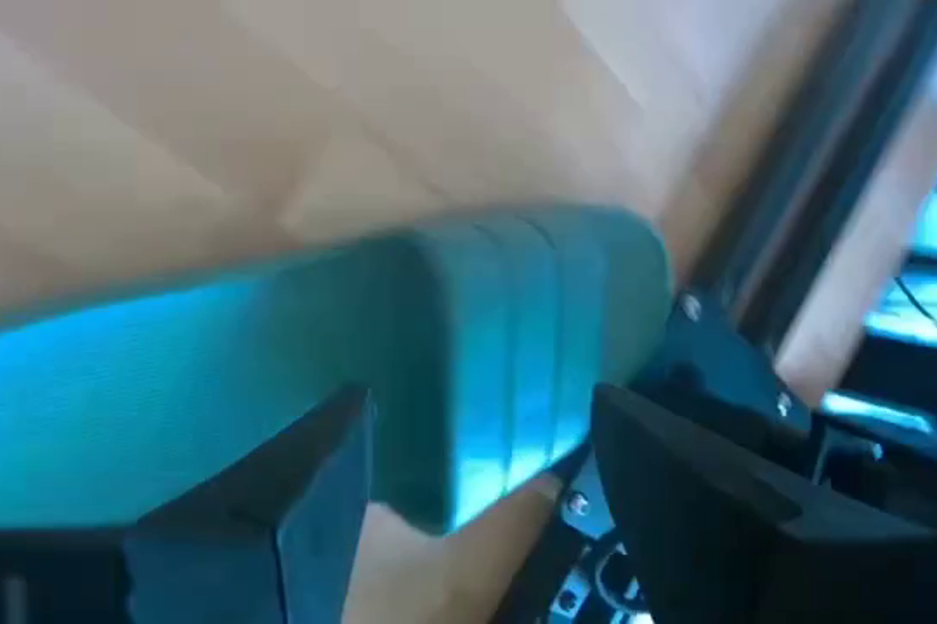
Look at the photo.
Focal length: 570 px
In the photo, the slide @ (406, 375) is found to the left of the gripper.
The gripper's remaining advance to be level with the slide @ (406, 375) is 7.6 cm.
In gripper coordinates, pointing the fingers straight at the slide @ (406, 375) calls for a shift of 2.2 cm to the left and 3.3 cm down.
